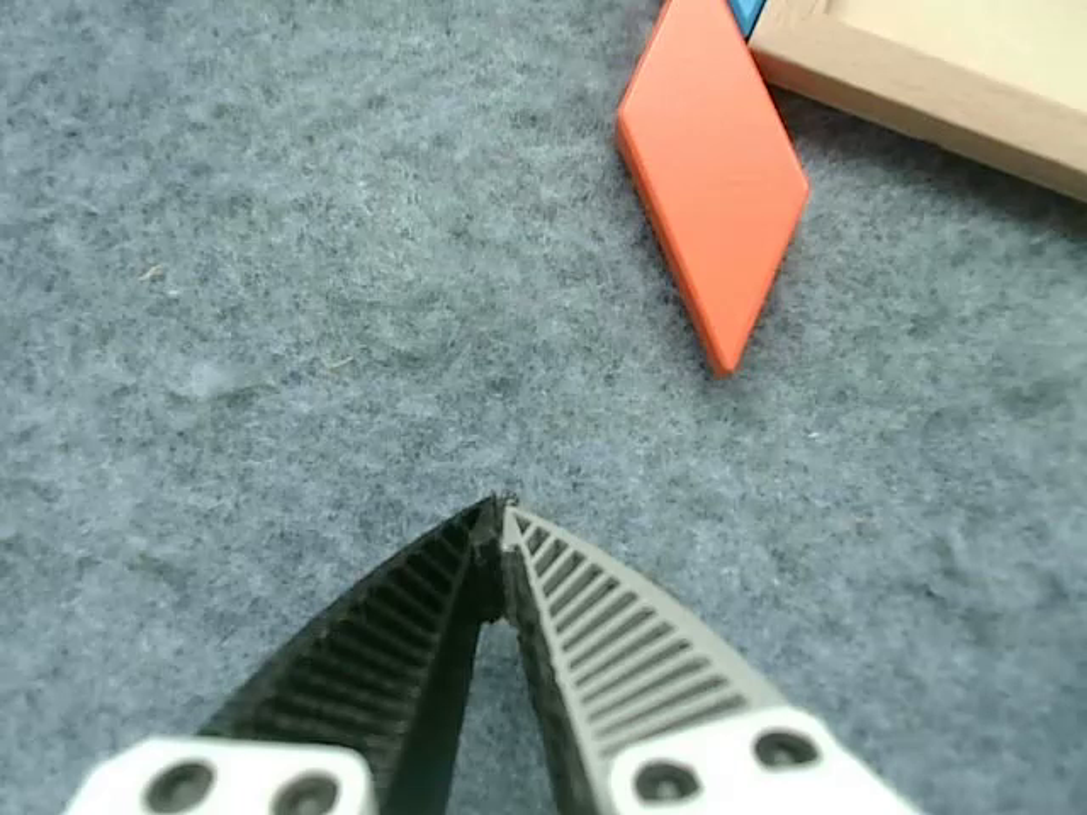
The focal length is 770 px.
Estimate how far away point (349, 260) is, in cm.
13.9
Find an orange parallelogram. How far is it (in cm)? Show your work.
Pixel: (714, 170)
Endpoints: (640, 200), (800, 161)
Size in pixels = √((800 - 640)² + (200 - 161)²) = 165 px
True size ≈ 2.7 cm
Depth = focal length × true size / size in pixels = 770 × 2.7 / 165 = 12.6 cm
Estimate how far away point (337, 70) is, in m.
0.144
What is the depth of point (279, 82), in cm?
14.4
